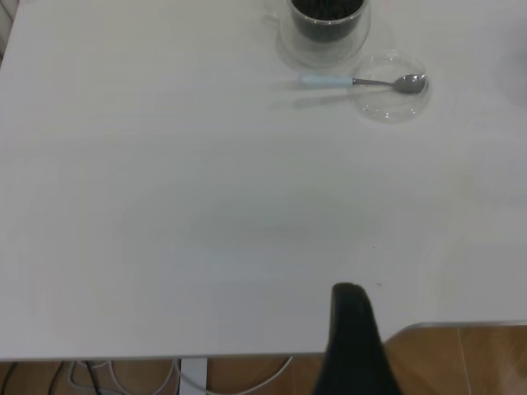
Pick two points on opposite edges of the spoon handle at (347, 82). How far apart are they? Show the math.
Actual size: about 10.3 cm
Edges: (300, 81), (392, 84)
Size in the image = sqrt((392 - 300)^2 + (84 - 81)^2) = 92 px
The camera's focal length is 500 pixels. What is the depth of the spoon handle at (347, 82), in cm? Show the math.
Depth = focal length * actual size / size in the image = 500 * 10.3 / 92 = 56.0 cm
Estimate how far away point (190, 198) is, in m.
0.515
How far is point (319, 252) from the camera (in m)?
0.487
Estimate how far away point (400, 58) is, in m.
0.585
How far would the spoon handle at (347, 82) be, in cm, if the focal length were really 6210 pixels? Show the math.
Depth = focal length * actual size / size in the image = 6210 * 10.3 / 92 = 695.3 cm
